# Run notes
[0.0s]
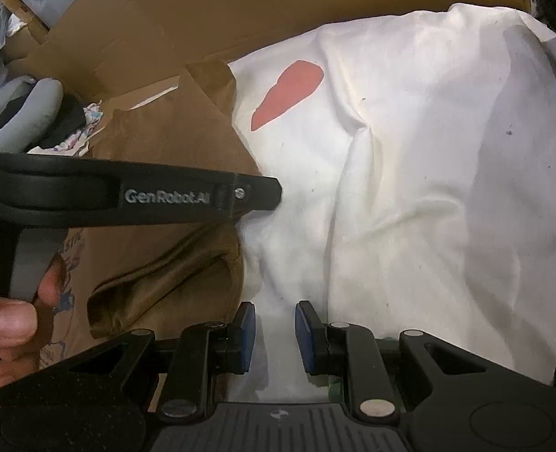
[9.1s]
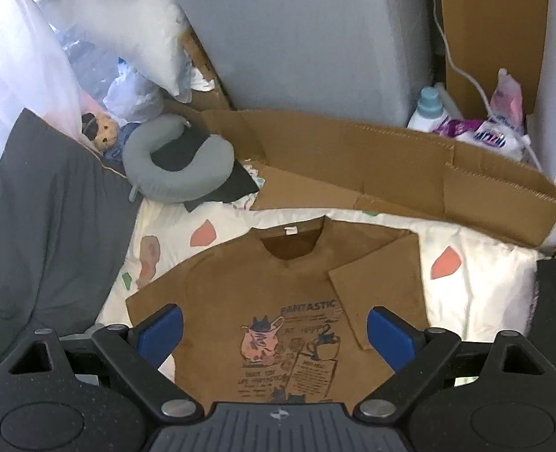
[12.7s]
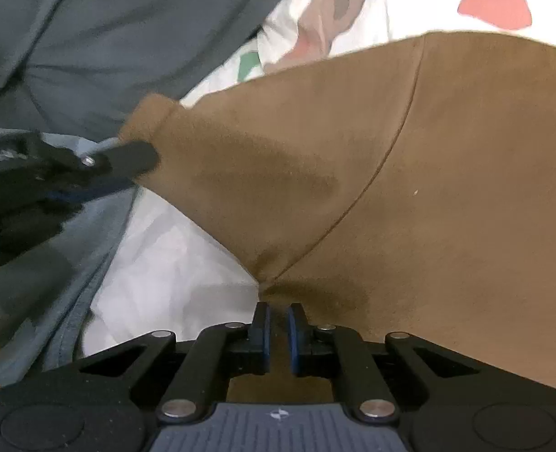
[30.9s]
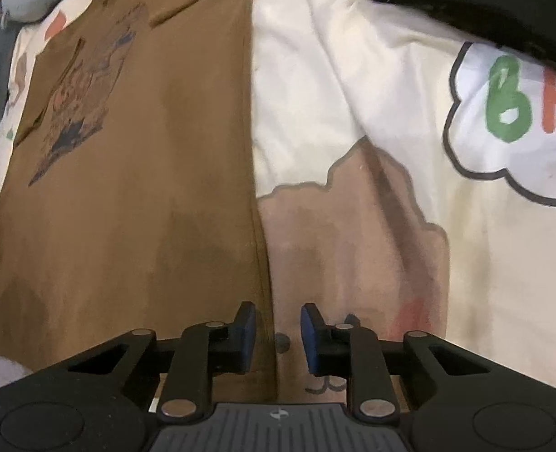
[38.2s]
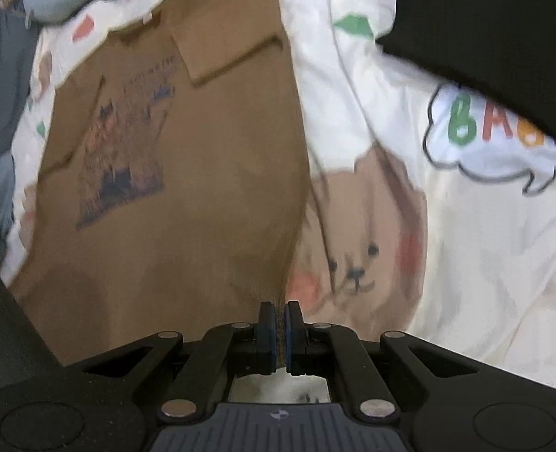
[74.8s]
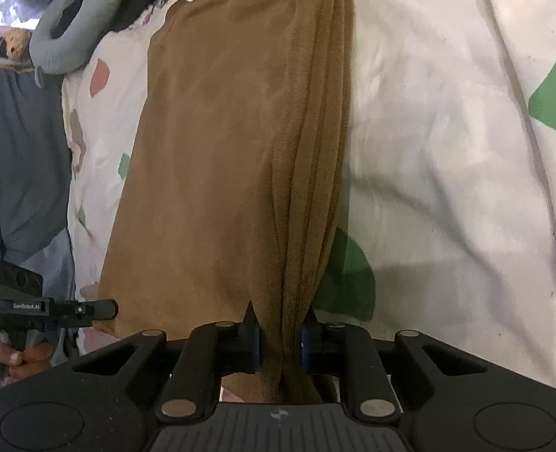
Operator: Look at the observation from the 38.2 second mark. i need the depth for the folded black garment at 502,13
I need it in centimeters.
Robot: 19.9
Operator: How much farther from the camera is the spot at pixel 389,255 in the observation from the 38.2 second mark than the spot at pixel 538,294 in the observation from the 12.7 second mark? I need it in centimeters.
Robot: 12.5
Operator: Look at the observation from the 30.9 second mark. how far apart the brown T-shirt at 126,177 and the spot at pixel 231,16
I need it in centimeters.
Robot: 17.2
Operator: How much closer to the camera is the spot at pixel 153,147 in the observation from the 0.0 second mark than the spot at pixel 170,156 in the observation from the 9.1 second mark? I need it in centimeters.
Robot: 54.3
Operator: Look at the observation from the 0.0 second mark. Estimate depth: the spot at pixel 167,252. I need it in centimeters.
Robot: 20.3
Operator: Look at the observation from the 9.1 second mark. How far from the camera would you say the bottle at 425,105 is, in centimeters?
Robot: 60.5
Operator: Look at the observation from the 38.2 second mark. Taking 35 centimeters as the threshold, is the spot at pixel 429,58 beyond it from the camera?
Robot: No.
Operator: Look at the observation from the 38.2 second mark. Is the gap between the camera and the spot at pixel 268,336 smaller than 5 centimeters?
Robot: No.
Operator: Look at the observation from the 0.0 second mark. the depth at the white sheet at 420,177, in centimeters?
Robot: 16.8
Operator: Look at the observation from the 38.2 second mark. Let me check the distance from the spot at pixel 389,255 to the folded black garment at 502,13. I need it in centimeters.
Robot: 23.6
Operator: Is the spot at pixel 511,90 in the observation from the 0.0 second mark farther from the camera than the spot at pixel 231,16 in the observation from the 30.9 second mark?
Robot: No.
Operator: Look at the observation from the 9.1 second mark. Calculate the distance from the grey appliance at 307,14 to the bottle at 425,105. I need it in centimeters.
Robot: 29.6
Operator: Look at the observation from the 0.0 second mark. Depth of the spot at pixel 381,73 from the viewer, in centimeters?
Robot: 21.4
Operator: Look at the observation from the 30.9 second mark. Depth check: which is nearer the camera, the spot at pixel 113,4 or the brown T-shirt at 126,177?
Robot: brown T-shirt at 126,177
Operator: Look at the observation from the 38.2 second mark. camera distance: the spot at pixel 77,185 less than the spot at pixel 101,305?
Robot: No.
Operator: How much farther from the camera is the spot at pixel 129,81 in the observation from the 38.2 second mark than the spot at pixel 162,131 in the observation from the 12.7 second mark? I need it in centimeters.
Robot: 31.9
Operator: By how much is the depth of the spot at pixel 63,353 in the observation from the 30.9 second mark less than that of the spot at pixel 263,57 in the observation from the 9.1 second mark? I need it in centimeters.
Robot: 40.3
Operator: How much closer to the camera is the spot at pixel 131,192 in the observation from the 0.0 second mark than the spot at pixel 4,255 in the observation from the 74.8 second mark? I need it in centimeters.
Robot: 55.7
